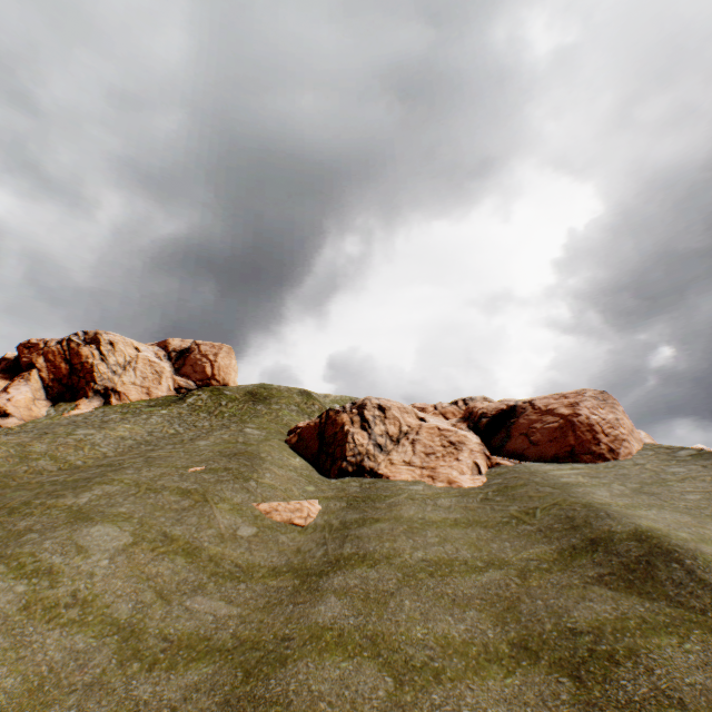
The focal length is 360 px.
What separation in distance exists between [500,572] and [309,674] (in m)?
5.63

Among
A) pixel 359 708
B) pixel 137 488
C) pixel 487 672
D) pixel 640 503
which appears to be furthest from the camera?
pixel 137 488

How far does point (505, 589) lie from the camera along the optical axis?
29.2ft

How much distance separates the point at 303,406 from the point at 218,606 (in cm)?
3527

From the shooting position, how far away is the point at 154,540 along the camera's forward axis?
40.5 feet

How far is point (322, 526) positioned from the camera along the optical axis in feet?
47.7

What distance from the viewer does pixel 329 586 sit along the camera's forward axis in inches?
377

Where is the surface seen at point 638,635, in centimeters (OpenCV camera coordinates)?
(507, 503, 641)

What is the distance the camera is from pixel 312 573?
10672mm

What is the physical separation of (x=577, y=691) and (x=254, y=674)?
580 cm

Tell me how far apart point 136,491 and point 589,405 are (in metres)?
26.1

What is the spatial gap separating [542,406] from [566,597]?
1922cm

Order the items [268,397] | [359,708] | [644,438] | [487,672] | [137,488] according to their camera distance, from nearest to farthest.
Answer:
[359,708] < [487,672] < [137,488] < [268,397] < [644,438]

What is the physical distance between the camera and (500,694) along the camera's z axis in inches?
239

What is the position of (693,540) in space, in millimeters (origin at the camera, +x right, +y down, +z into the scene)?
(8706, 4748, 9180)

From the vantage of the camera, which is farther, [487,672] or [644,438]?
[644,438]

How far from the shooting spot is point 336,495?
1820 centimetres

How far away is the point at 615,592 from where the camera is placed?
25.8 ft

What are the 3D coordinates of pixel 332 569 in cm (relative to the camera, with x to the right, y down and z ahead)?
(-71, 633, 1058)

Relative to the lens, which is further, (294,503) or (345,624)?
(294,503)

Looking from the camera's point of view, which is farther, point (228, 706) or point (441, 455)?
point (441, 455)

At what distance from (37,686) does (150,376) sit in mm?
46405

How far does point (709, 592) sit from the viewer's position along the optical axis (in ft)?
23.1
